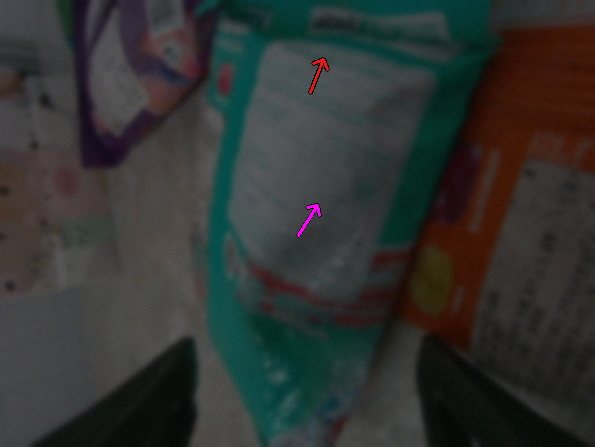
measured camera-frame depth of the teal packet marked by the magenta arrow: 3.4 inches
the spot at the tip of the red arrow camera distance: 3.2 inches
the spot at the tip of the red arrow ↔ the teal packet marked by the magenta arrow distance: 1.3 inches
